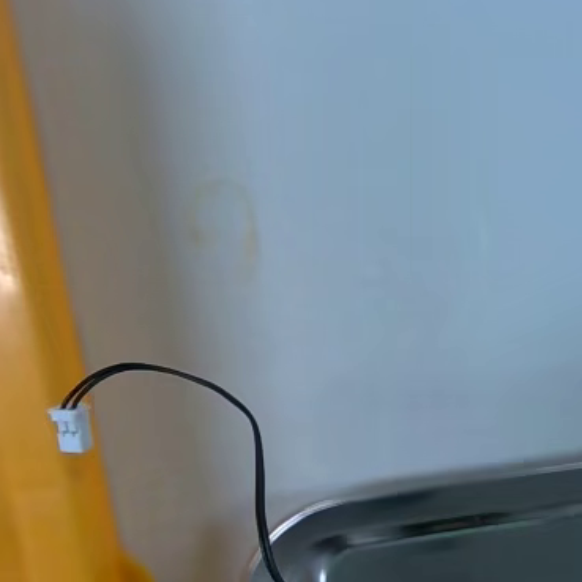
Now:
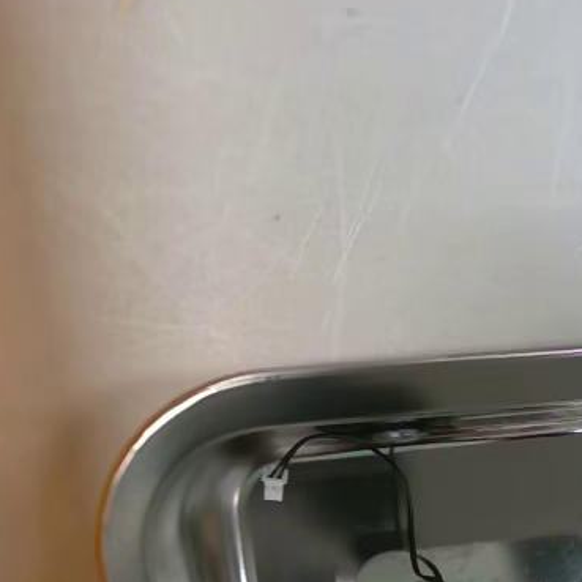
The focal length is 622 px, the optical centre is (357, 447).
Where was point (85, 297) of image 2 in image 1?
[221, 448]
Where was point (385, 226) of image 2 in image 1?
[415, 388]
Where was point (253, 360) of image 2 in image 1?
[331, 481]
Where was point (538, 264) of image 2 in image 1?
[524, 403]
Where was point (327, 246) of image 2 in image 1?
[377, 404]
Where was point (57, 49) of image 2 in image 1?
[203, 303]
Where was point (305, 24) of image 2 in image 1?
[354, 271]
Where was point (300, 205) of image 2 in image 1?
[357, 380]
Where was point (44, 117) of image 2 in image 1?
[196, 342]
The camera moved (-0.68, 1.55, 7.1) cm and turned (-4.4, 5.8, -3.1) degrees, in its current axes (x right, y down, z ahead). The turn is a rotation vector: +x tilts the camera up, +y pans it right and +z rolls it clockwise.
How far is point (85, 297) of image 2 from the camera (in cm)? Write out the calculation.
Match in image 1: (221, 448)
Lens distortion: small
Corrected for the turn = (221, 448) rotated by (4.4, -5.8, 3.1) degrees = (154, 390)
Disparity in y = 390 - 297 = 93 px
Pixels from centre = 390 - 447 = -57 px
Depth = (focal length * move down - pixels from centre * move ahead) / disparity = (622 * 1.55 - (-57) * 7.1) / 93 = (964.1 - (-404.7)) / 93 = 1368.8 / 93 = 14.7 cm
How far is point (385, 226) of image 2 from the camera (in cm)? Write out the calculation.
Match in image 1: (415, 388)
Lens distortion: small
Corrected for the turn = (415, 388) rotated by (4.4, -5.8, 3.1) degrees = (357, 341)
Disparity in y = 341 - 226 = 115 px
Pixels from centre = 341 - 447 = -106 px
Depth = (focal length * move down - pixels from centre * move ahead) / disparity = (622 * 1.55 - (-106) * 7.1) / 115 = (964.1 - (-752.6)) / 115 = 1716.7 / 115 = 14.9 cm
